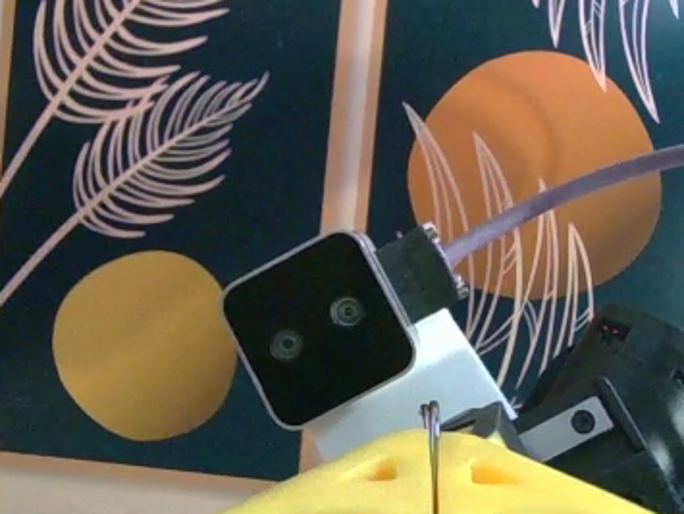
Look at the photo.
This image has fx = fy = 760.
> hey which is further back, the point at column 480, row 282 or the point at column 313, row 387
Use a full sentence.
Of the point at column 480, row 282 and the point at column 313, row 387, the more remote from the camera is the point at column 480, row 282.
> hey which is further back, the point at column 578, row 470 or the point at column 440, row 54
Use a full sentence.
Of the point at column 578, row 470 and the point at column 440, row 54, the more remote from the camera is the point at column 440, row 54.
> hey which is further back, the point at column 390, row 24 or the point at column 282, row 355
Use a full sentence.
Of the point at column 390, row 24 and the point at column 282, row 355, the more remote from the camera is the point at column 390, row 24.
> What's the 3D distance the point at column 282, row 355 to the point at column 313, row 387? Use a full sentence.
Between the point at column 282, row 355 and the point at column 313, row 387, the distance is 1.2 centimeters.
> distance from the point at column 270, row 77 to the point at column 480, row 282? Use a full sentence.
A string stretched from the point at column 270, row 77 to the point at column 480, row 282 would measure 27.2 centimeters.
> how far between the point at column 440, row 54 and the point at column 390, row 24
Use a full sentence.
From the point at column 440, row 54 to the point at column 390, row 24 it is 5.4 centimeters.
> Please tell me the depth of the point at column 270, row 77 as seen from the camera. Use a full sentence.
The point at column 270, row 77 appears at a camera distance of 70.8 centimeters.
